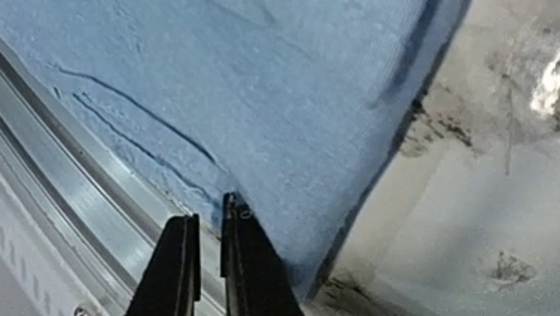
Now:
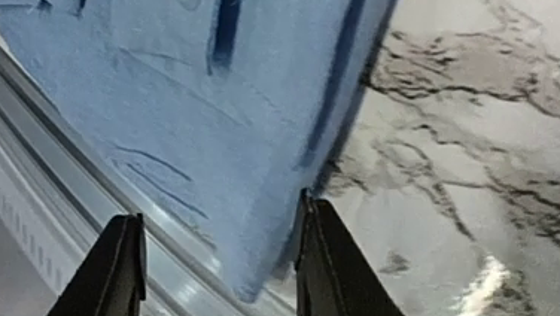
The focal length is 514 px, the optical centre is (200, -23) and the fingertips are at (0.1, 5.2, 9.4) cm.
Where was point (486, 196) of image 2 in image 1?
out of view
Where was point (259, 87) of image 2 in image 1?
out of view
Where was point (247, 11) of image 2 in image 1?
out of view
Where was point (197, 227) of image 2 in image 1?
[169, 191]
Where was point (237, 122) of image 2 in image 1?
[249, 22]
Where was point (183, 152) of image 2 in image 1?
[156, 78]
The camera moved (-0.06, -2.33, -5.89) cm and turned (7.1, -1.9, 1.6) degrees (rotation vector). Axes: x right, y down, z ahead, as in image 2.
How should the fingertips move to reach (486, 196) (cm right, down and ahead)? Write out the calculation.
In image 1: out of view, so can't triangulate
Depth ≈ 9.5 cm
Right of the camera ≈ 6.3 cm
Down from the camera ≈ 4.8 cm
Offset = (right, down, depth) - fingertips = (6.3, 4.8, 9.5) - (0.1, 5.2, 9.4) = (6.2, -0.4, 0.1) cm
Between the fingers? no
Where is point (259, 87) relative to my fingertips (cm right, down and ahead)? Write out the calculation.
In image 1: out of view, so can't triangulate
Depth ≈ 13.1 cm
Right of the camera = (x - centre x) · depth / focal length = (259 - 200) · 13.1 / 514 = 1.5 cm
Down from the camera = (y - centre y) · depth / focal length = (87 - (-23)) · 13.1 / 514 = 2.8 cm
Offset = (right, down, depth) - fingertips = (1.5, 2.8, 13.1) - (0.1, 5.2, 9.4) = (1.4, -2.4, 3.7) cm
Between the fingers? no
